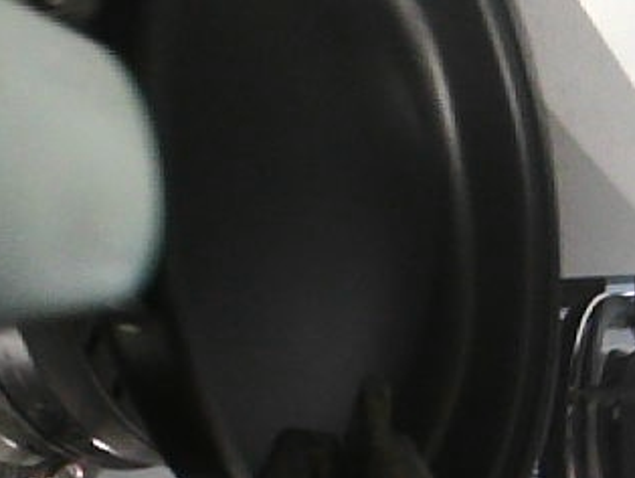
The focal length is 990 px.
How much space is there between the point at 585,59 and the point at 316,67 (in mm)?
456

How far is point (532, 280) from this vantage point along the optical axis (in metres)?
0.274

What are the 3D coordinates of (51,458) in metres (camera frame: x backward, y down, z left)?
(-0.217, 0.048, 0.058)

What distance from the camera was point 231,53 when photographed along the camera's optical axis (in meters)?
0.201

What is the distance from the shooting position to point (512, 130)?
0.907ft

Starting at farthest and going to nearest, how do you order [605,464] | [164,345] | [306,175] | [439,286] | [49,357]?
[605,464] > [439,286] > [306,175] > [49,357] > [164,345]

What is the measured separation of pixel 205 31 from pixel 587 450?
0.421m

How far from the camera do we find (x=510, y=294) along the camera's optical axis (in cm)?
27.2

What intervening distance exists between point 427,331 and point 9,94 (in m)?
0.189

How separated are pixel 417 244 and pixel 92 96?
0.564 feet

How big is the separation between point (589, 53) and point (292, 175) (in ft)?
1.604

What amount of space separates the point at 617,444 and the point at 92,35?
1.572 ft

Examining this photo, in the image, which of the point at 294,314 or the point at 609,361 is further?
the point at 609,361

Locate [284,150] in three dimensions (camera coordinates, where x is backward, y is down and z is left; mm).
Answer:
(-217, -19, 7)

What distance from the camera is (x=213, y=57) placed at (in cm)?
19.4

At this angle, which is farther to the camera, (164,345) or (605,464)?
(605,464)

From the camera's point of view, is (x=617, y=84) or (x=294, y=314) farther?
(x=617, y=84)

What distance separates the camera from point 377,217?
0.252 meters

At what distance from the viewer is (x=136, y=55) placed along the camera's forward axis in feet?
0.462

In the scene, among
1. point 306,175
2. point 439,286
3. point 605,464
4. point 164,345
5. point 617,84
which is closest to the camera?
point 164,345

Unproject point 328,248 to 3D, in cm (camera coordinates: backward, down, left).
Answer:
(-23.0, 0.2, -0.3)

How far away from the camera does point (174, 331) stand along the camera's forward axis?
146 millimetres

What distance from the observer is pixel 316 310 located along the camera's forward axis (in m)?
0.221
